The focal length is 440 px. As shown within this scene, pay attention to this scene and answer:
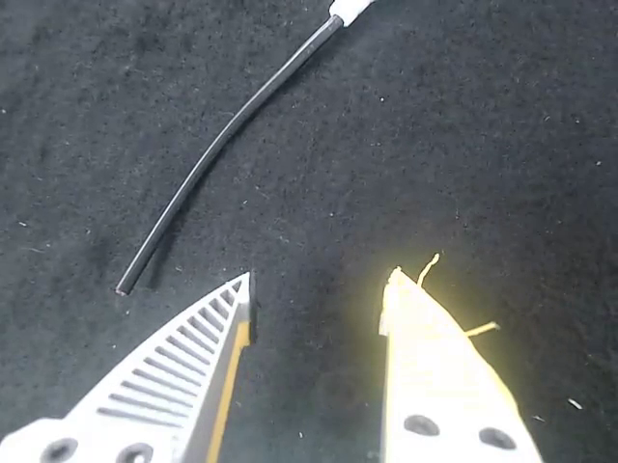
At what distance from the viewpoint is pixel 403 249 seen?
0.16 meters

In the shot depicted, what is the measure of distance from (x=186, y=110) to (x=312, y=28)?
6.0cm

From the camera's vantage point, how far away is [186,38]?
0.582 feet

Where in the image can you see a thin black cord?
(227, 130)

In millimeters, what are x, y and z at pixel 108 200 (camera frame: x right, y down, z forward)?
(-71, -10, 167)

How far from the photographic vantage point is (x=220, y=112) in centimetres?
17.1

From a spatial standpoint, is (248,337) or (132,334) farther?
(132,334)

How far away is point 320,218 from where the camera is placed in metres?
0.16

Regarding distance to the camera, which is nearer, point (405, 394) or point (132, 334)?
point (405, 394)

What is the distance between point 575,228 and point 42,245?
19.5 cm

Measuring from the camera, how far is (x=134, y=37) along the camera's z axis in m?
0.18

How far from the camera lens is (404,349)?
3.75 inches

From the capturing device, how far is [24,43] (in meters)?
0.18

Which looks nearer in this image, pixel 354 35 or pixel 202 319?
pixel 202 319

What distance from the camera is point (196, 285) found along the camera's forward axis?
0.521 ft

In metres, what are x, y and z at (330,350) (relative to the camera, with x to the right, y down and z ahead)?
(0.011, 0.043, 0.152)

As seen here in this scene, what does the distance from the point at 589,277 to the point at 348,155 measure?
0.10 metres

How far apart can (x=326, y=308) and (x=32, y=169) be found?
0.409ft
